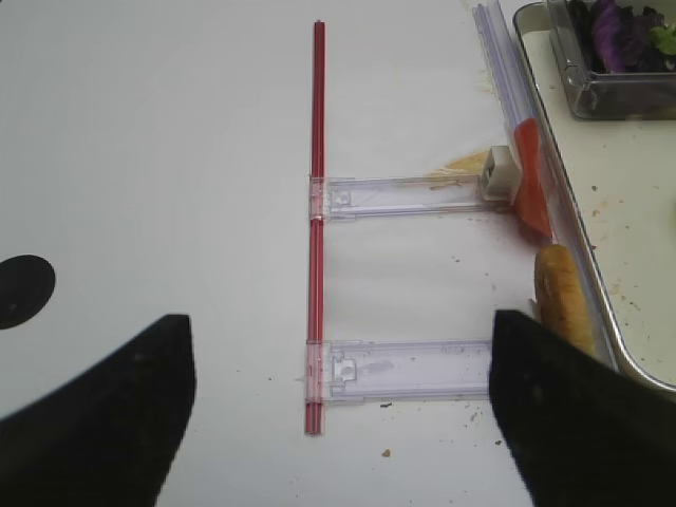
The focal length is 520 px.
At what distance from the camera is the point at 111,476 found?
8.1cm

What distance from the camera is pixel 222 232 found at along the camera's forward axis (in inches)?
15.71

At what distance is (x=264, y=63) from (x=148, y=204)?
18.4cm

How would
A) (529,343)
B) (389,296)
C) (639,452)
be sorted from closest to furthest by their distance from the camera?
(639,452)
(529,343)
(389,296)

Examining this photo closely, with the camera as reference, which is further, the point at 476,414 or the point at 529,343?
the point at 476,414

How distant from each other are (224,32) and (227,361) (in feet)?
1.156

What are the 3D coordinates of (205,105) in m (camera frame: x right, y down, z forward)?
(-0.123, -0.115, 0.478)

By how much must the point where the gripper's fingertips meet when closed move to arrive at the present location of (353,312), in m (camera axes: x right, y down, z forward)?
(0.009, 0.029, 0.235)

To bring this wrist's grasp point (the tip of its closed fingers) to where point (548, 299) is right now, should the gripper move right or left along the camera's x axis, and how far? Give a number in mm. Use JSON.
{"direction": "right", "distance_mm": 115}

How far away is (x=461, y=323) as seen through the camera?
346mm

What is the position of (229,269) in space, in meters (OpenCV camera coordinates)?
(-0.081, 0.030, 0.381)

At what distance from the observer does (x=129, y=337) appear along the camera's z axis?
35.6 cm

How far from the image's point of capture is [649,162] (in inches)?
16.08

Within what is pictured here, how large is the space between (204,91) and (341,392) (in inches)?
12.25

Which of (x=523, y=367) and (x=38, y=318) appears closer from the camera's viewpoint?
(x=523, y=367)

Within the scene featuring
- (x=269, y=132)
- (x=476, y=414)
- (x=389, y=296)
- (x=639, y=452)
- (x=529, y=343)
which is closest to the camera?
(x=639, y=452)

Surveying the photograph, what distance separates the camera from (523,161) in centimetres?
36.3

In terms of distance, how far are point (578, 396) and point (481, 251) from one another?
0.301 metres

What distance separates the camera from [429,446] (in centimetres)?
30.6

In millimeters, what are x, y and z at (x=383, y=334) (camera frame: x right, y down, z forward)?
(30, 70, 345)

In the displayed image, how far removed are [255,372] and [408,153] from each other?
0.214 meters

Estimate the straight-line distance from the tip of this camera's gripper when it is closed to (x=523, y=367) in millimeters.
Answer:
40

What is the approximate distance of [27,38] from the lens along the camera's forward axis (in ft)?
1.813

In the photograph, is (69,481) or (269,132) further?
(269,132)

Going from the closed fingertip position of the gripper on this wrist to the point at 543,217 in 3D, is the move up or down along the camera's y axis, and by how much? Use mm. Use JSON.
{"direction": "up", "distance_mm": 37}

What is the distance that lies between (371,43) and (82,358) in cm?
37.4

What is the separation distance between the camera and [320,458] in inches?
12.05
